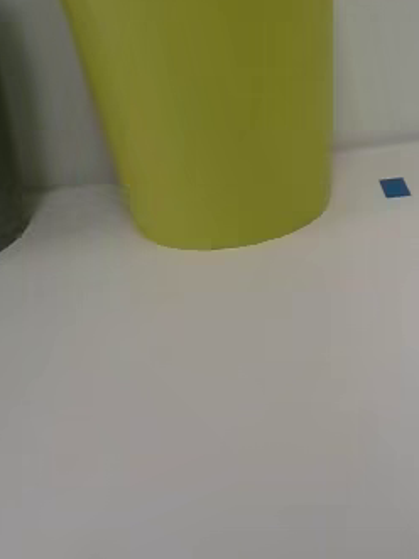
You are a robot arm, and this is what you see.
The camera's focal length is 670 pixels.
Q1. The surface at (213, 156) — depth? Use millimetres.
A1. 431 millimetres.

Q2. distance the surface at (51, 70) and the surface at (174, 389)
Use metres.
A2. 0.370 metres.

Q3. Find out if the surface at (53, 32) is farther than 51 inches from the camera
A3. No.

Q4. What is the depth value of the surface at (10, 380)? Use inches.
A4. 14.4 inches.

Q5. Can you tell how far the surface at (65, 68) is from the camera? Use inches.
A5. 23.0 inches.

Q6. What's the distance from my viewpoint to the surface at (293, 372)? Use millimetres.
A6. 335 millimetres.

